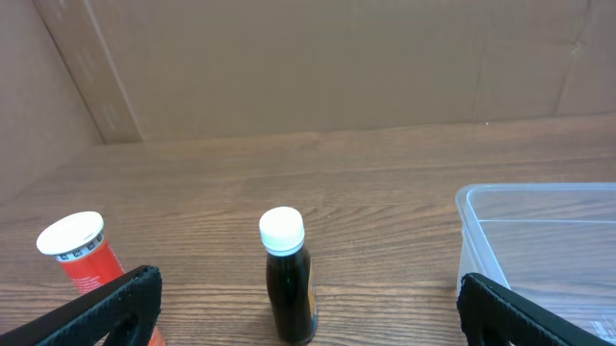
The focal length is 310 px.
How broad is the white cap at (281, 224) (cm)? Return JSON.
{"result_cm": 2.9}
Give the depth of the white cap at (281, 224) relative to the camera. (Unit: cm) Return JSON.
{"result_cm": 20.9}
